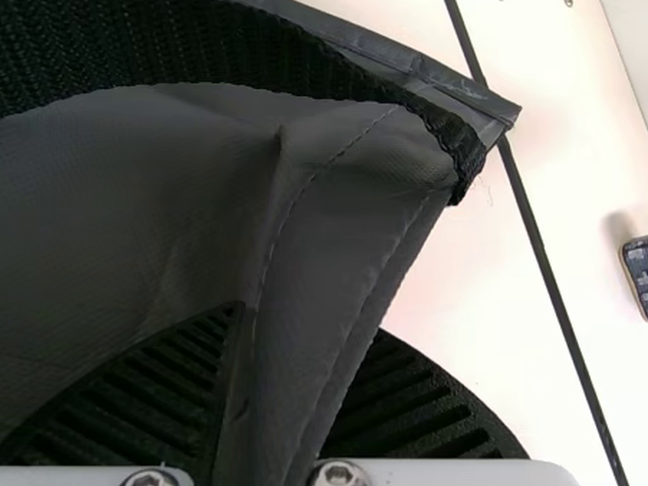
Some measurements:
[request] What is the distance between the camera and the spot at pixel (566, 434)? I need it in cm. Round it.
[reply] 49 cm
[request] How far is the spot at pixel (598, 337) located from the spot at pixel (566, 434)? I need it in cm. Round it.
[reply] 11 cm
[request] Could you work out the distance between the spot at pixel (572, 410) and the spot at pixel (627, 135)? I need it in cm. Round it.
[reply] 37 cm
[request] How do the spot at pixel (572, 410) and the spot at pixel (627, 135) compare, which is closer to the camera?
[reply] the spot at pixel (572, 410)
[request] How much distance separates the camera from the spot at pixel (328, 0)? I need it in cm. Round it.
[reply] 47 cm
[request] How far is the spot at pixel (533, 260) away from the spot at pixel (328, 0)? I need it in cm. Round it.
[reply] 30 cm
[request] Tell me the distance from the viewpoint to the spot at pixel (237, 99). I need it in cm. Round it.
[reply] 34 cm
